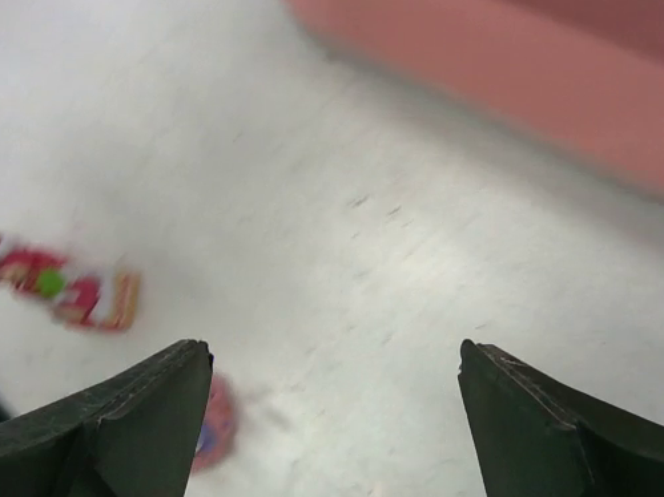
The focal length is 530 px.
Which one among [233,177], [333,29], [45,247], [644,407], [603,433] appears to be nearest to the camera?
[603,433]

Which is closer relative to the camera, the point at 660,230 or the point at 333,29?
the point at 660,230

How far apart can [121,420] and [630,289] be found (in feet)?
0.94

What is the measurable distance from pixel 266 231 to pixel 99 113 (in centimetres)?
18.7

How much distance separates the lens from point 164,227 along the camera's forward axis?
15.08 inches

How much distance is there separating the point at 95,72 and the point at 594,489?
1.552 feet

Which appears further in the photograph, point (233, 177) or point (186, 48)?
point (186, 48)

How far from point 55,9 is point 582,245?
1.562 ft

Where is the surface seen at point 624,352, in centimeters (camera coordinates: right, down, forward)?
(16.0, 5.7, 28.1)

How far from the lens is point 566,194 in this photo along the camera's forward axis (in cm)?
31.0

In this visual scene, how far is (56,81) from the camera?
0.45 meters

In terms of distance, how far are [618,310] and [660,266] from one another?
3.4cm

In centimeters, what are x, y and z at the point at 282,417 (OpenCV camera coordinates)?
(-3.1, 10.6, 32.5)

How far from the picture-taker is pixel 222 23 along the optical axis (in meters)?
0.41

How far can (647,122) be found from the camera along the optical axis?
0.28m

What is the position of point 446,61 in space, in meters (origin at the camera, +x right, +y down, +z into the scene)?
(0.070, -0.113, 0.320)

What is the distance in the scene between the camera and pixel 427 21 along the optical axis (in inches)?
12.91

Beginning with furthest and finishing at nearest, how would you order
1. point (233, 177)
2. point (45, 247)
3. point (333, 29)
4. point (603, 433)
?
point (45, 247)
point (233, 177)
point (333, 29)
point (603, 433)

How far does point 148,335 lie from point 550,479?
0.33 meters

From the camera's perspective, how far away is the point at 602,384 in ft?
0.92

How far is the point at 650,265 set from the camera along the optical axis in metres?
0.29

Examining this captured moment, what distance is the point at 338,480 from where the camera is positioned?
306 mm

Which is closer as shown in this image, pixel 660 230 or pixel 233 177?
pixel 660 230
